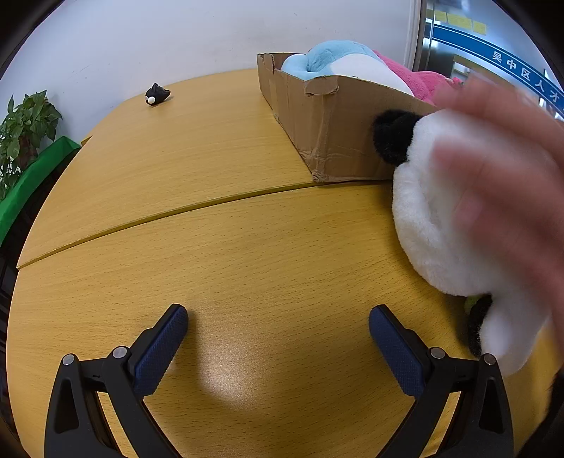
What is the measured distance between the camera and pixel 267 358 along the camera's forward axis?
9.9 centimetres

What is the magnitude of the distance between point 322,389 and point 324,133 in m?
0.162

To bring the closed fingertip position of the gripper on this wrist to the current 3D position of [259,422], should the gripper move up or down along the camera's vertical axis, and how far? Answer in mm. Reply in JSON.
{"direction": "down", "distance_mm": 52}

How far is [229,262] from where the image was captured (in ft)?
0.432

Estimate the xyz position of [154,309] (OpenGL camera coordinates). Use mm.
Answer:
(-76, -40, -112)

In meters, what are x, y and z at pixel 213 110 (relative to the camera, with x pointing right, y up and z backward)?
(-0.107, 0.217, -0.298)

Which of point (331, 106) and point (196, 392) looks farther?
point (331, 106)

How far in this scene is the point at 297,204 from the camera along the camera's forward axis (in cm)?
16.2

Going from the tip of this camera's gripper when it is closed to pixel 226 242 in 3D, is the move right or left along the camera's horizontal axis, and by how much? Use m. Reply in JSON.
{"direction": "left", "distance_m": 0.035}

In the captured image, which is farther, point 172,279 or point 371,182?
point 371,182

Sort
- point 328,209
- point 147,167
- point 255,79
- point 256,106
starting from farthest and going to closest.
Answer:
point 255,79, point 256,106, point 147,167, point 328,209

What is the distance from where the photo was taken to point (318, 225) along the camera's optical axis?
0.150 metres

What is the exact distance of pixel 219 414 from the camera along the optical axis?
0.260ft

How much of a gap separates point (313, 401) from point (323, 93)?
180 millimetres

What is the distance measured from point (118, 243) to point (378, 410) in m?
0.210

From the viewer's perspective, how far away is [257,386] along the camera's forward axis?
9.0 cm

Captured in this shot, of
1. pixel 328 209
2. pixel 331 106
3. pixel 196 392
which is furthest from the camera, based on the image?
pixel 328 209

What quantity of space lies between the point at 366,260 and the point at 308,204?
6.0cm

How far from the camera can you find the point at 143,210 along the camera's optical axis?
0.525 ft

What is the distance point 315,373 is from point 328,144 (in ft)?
0.498

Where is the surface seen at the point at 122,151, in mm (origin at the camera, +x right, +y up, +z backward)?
(-233, 136, -239)

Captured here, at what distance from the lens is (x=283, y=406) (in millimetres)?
84

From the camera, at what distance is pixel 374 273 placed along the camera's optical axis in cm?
12.7

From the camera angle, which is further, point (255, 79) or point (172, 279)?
point (255, 79)

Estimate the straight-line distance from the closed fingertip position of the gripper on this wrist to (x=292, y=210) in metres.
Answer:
0.065

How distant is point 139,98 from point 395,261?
2.749 ft

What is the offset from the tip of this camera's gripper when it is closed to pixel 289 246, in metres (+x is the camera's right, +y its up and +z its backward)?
(0.007, 0.033, -0.009)
